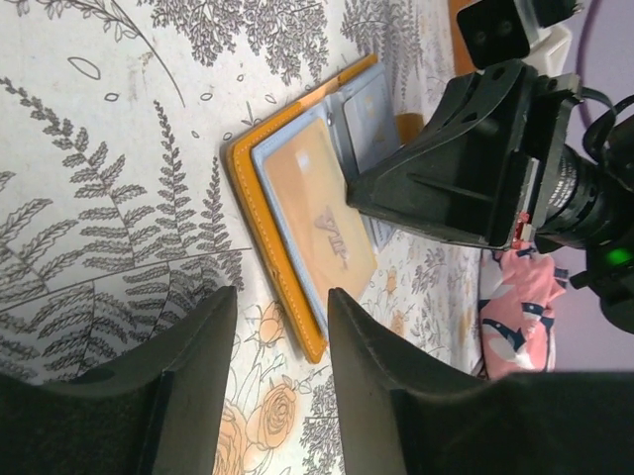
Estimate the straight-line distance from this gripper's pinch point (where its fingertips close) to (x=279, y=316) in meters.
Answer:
0.034

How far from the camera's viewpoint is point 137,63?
0.386ft

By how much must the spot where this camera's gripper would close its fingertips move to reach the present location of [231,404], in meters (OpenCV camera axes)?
(-0.018, 0.040, 0.002)

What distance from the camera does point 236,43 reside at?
6.13 inches

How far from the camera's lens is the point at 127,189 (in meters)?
0.115

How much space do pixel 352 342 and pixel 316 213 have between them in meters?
0.100

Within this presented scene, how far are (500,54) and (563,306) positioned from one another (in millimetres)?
552

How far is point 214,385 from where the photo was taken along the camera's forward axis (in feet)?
0.355

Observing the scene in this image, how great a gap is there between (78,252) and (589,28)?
2.540ft

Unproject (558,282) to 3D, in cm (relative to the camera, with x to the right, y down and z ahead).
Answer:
(37.9, 7.1, 69.4)

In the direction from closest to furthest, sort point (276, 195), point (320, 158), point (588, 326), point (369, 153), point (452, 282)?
point (276, 195), point (320, 158), point (369, 153), point (452, 282), point (588, 326)

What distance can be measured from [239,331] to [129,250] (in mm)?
56

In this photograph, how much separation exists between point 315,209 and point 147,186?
0.085m

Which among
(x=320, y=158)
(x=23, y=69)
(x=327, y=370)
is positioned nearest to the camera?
(x=23, y=69)

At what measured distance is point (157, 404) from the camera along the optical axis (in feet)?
0.206

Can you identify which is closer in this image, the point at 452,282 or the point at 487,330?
the point at 452,282

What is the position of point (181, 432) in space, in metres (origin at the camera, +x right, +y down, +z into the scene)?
(-0.025, 0.036, 0.076)

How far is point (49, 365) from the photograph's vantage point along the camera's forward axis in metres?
0.096

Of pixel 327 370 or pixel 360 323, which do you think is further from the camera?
pixel 327 370

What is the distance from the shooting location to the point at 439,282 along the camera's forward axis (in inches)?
15.93

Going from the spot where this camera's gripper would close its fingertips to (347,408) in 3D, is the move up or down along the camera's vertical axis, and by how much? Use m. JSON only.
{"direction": "down", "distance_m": 0.022}

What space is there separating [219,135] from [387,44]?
19.2 centimetres

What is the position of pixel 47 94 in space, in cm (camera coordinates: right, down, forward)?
(-6.4, -3.4, 9.6)

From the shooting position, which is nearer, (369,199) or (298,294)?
(298,294)

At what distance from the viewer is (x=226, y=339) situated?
12.9cm

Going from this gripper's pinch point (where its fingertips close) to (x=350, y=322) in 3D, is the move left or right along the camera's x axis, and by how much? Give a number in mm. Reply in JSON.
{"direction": "right", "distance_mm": 21}

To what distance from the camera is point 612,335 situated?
2.181ft
